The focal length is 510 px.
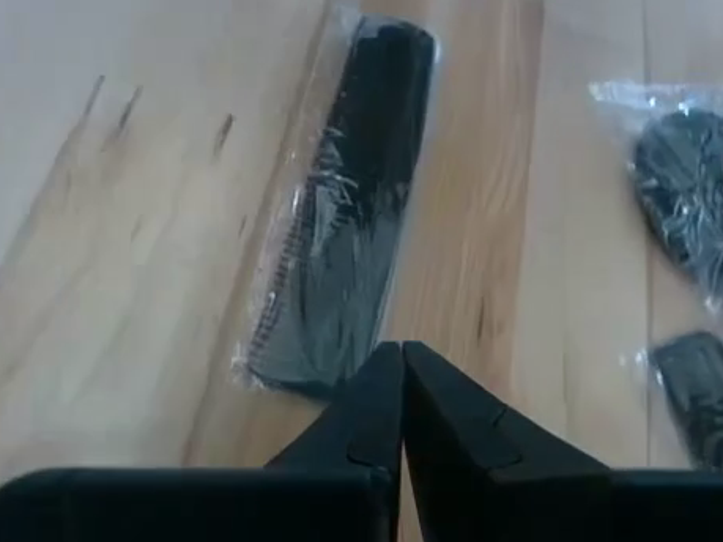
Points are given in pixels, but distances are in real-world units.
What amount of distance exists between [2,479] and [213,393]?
1.78 inches

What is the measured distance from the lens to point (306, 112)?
154mm

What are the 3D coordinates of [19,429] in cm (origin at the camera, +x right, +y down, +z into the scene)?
(-7.4, 3.4, 10.9)

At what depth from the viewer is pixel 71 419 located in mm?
111

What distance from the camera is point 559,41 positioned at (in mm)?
190

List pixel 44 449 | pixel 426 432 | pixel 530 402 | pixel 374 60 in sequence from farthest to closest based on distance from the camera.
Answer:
pixel 374 60 → pixel 530 402 → pixel 44 449 → pixel 426 432

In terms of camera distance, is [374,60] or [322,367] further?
[374,60]

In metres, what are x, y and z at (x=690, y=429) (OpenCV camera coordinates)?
(0.095, 0.046, 0.145)

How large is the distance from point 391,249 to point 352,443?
8.6 cm

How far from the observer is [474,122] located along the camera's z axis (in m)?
0.17

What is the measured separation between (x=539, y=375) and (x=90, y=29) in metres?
0.16

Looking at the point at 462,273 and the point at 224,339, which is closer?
the point at 224,339

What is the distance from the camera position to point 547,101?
178 millimetres

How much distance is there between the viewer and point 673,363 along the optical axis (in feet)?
0.50

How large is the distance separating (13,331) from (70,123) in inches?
2.24

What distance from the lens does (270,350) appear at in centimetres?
12.7

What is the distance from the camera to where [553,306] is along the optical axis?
150mm
